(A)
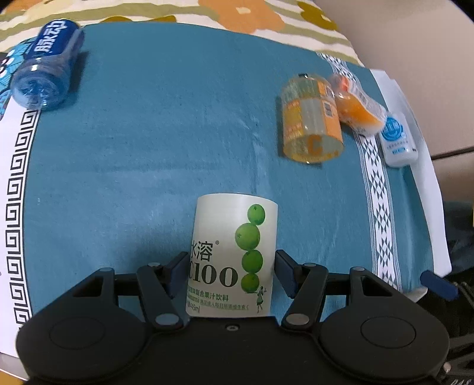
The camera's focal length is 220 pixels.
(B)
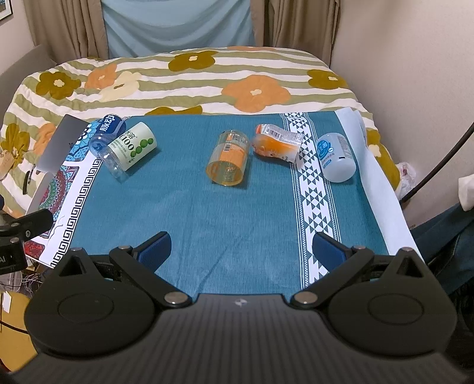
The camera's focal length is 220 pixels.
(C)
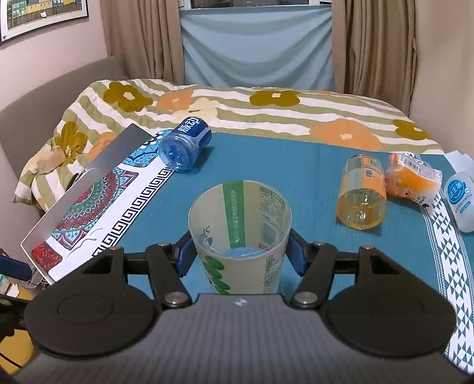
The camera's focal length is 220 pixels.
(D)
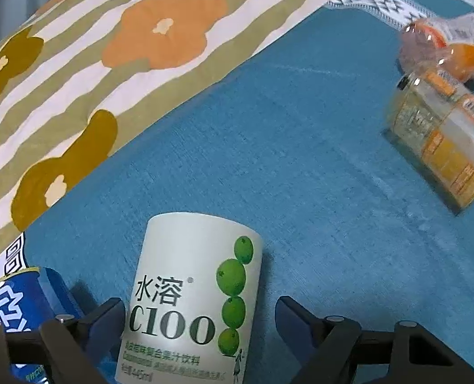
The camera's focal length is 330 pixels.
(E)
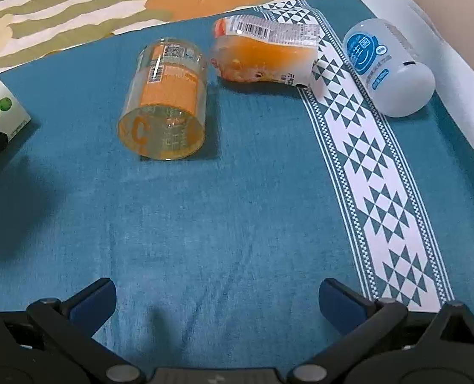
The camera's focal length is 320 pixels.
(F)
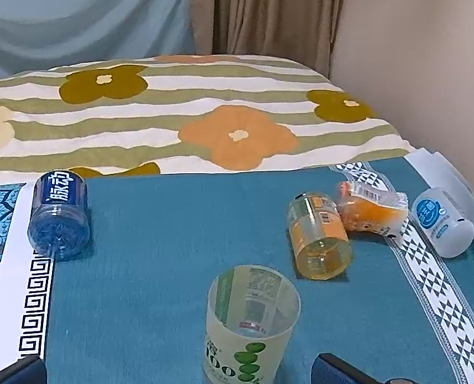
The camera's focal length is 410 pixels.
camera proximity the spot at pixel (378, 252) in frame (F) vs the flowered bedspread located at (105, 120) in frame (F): the spot at pixel (378, 252) in frame (F)
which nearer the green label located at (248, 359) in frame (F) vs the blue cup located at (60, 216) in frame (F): the green label
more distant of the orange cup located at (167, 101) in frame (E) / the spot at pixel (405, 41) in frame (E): the spot at pixel (405, 41) in frame (E)
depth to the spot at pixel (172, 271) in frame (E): 20.0 centimeters
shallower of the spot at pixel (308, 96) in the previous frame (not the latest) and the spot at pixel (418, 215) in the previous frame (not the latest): the spot at pixel (418, 215) in the previous frame (not the latest)
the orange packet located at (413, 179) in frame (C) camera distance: 22.2 centimeters
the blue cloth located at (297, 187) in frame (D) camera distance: 21.4 centimeters
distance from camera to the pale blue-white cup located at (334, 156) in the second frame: 34.2 centimeters
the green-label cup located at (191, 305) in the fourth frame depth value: 12.9 centimeters
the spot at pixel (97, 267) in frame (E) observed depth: 20.2 centimeters
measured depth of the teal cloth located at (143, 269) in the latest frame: 41.4 centimeters
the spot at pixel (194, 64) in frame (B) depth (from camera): 101.5 centimeters
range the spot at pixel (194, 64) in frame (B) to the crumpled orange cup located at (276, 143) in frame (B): 90.2 centimeters
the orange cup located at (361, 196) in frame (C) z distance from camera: 20.6 centimeters
